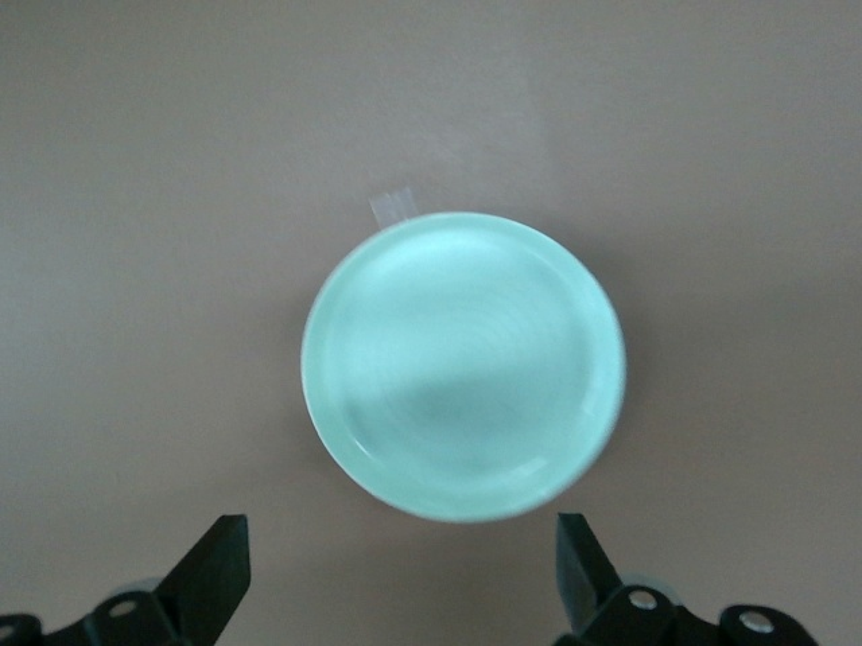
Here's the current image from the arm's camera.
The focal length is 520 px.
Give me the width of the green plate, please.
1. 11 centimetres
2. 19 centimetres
2
